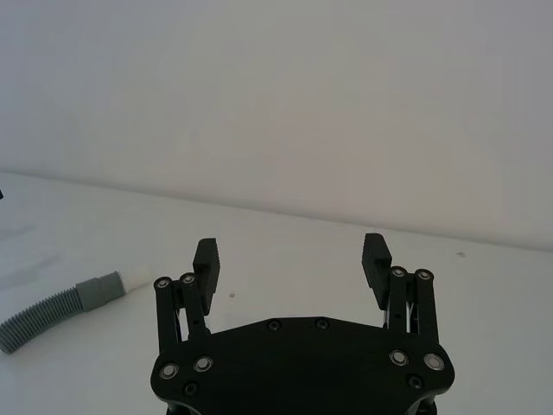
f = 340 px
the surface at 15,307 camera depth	309 mm
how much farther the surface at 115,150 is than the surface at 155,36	98 mm
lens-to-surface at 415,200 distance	423 mm
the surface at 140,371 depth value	255 mm
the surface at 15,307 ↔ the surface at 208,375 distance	306 mm
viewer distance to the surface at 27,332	267 mm
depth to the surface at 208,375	100 mm
